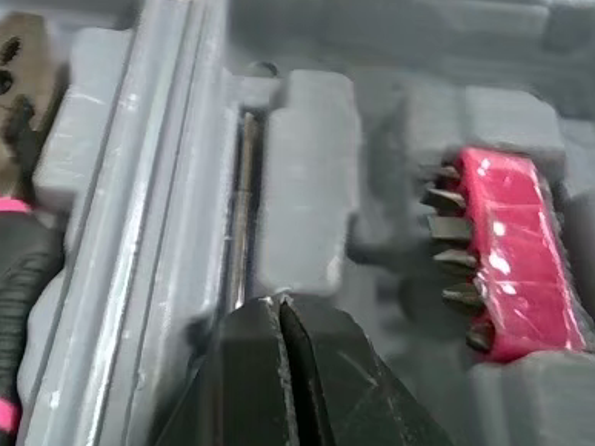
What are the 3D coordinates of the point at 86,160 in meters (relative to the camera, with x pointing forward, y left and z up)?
(0.115, 0.041, 0.012)

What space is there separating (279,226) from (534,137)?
2.41 inches

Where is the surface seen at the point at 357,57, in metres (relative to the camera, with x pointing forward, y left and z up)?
(0.161, -0.015, 0.042)

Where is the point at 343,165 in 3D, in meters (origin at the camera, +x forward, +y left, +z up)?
(0.129, -0.009, 0.012)

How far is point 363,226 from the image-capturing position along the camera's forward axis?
123mm

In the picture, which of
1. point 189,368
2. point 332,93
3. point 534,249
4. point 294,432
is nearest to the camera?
point 294,432

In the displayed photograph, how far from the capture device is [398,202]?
12.8cm

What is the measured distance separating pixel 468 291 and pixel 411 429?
0.05 meters

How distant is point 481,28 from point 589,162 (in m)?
0.05

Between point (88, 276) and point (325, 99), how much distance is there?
70mm

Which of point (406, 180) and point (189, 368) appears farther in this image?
point (406, 180)

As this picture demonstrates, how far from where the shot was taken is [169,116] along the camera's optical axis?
125 mm

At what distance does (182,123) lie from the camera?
124 mm

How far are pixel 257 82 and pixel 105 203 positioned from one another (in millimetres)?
53

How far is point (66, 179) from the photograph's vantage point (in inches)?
4.41

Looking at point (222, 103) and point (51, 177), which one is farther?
point (222, 103)

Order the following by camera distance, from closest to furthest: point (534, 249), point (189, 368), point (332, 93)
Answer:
1. point (189, 368)
2. point (534, 249)
3. point (332, 93)

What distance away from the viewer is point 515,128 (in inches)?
5.43

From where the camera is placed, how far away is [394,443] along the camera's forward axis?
0.06 metres

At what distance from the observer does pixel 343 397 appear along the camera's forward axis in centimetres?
6.9

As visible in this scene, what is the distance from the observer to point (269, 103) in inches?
5.52

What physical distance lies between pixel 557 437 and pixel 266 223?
0.194 ft

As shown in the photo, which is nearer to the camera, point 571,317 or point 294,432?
point 294,432
